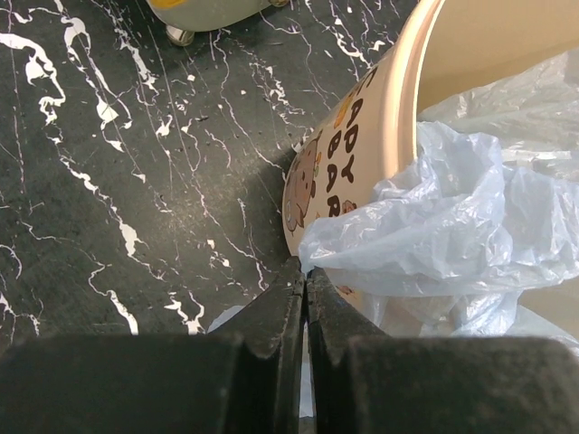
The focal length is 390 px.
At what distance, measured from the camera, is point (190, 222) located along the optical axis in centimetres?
35.4

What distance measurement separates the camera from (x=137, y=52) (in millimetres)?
355

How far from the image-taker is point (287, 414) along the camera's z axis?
0.209 feet

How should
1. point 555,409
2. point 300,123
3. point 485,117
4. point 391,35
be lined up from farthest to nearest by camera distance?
point 391,35 → point 300,123 → point 485,117 → point 555,409

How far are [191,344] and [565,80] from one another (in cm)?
29.4

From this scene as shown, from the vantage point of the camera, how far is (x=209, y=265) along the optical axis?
0.35 meters

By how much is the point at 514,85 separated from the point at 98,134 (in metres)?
0.33

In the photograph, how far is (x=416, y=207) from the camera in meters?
0.12

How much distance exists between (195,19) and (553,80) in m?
0.26

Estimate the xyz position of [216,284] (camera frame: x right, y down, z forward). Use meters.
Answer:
(-0.065, 0.061, 0.355)

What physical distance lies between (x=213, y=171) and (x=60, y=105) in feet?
0.44

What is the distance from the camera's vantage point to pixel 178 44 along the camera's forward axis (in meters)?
0.36

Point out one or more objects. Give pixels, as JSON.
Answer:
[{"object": "film", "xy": [477, 217]}]

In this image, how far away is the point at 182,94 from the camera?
0.36 m

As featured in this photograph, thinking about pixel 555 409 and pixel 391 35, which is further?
pixel 391 35

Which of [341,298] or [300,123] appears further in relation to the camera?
[300,123]

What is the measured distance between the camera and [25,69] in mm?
330

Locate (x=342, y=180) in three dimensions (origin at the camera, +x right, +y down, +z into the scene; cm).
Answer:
(2.8, -1.9, 20.4)
